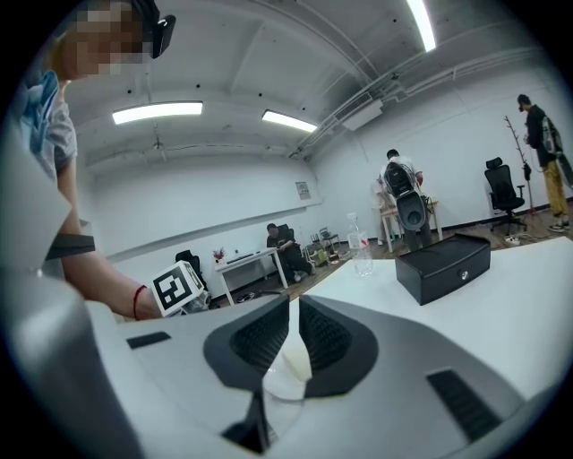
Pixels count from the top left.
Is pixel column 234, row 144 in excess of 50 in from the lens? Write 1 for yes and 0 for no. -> 1
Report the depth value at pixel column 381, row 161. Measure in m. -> 2.646
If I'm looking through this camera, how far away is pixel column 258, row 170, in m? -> 3.225
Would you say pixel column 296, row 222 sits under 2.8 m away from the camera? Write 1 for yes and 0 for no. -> 0
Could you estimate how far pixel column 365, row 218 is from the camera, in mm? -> 3344
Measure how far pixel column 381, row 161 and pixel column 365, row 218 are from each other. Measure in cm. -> 148.0
